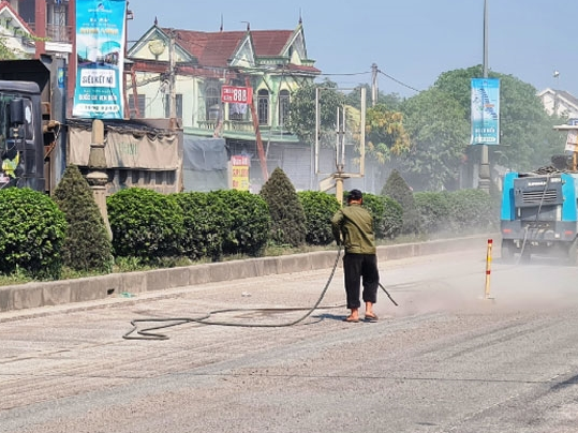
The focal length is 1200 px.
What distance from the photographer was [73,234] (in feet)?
62.9

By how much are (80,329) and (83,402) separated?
526 cm

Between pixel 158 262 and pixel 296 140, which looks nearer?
pixel 158 262

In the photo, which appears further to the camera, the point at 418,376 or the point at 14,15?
the point at 14,15

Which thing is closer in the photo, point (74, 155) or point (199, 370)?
point (199, 370)

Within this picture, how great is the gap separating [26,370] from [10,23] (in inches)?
2358

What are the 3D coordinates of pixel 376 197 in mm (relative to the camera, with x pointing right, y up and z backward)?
(2323, 496, -31568)

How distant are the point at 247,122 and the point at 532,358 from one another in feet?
191

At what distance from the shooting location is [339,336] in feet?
47.6

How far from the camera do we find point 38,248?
17.5 meters

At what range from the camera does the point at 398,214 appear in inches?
1293

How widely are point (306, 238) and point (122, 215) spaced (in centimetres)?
786

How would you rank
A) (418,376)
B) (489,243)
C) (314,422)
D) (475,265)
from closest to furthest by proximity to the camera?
1. (314,422)
2. (418,376)
3. (489,243)
4. (475,265)

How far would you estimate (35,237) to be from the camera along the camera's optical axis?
17.4m

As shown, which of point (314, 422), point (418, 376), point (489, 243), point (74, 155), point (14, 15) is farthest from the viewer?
point (14, 15)

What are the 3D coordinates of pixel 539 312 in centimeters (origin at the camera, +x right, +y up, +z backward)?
(366, -140, -1732)

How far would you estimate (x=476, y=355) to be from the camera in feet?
41.6

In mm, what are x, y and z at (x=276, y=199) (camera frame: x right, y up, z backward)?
(-283, 366, -26429)

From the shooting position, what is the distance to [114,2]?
19879 mm

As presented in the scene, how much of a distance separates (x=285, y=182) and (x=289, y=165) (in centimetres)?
4304

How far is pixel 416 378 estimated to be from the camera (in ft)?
36.3

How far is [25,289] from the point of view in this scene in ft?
54.5

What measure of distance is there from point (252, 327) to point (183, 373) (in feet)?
12.9
